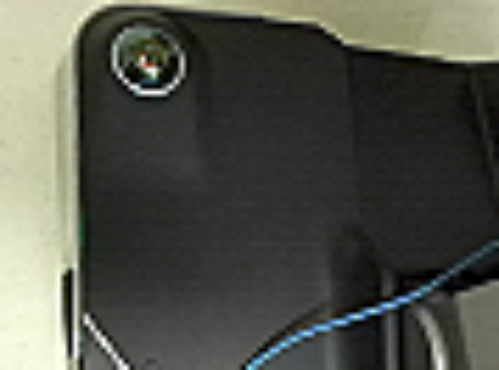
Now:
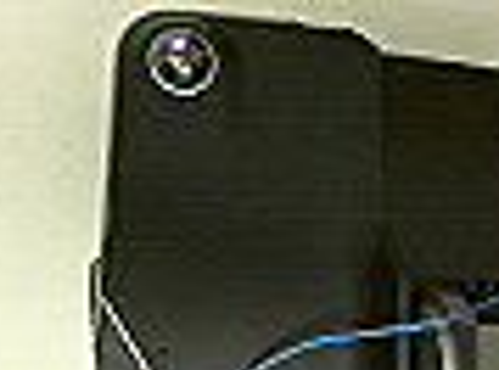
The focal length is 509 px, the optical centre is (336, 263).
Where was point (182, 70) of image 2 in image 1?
[148, 69]
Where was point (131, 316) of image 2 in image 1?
[114, 330]
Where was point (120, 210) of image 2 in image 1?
[93, 217]
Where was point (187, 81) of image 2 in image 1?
[155, 80]
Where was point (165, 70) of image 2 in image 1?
[130, 69]
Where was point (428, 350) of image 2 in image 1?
[415, 338]
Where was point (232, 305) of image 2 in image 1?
[218, 309]
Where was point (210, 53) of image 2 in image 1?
[176, 50]
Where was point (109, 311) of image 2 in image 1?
[92, 328]
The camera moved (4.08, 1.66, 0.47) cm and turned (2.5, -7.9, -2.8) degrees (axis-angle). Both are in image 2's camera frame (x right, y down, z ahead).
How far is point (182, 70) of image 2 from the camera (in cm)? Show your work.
Match in image 1: (148, 69)
Lens distortion: small
With the camera's turn undone = (148, 69) rotated by (-2.5, 7.9, 2.8) degrees = (235, 94)
Shift in x = 235 − 182 = 53 px
Pixels from centre = 235 − 336 = -101 px
Depth = (focal length × move right − pixels from centre × move ahead) / shift = (509 × 4.08 − (-101) × 0.47) / 53 = (2076.72 − (-47.47)) / 53 = 2124.19 / 53 = 40.1 cm
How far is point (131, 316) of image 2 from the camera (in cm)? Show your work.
Match in image 1: (114, 330)
Lens distortion: small
With the camera's turn undone = (114, 330) rotated by (-2.5, 7.9, 2.8) degrees = (189, 340)
Shift in x = 189 − 131 = 58 px
Pixels from centre = 189 − 336 = -147 px
Depth = (focal length × move right − pixels from centre × move ahead) / shift = (509 × 4.08 − (-147) × 0.47) / 58 = (2076.72 − (-69.09)) / 58 = 2145.81 / 58 = 37.0 cm
